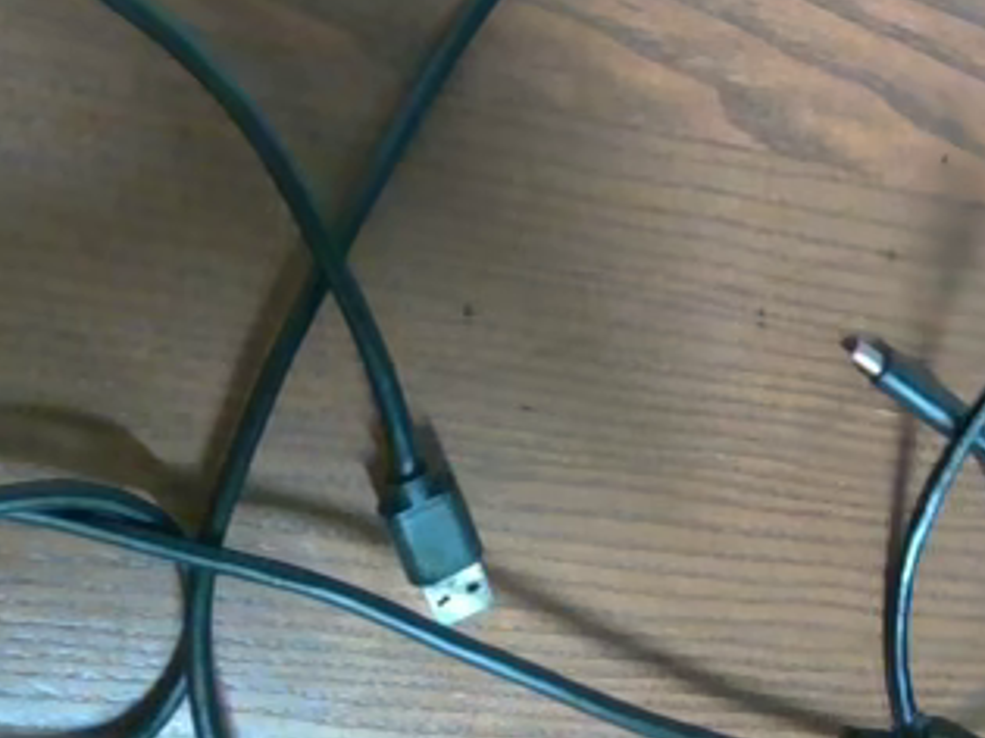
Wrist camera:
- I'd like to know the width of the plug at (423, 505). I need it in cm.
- 1.5 centimetres
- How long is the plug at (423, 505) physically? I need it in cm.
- 2.9 centimetres
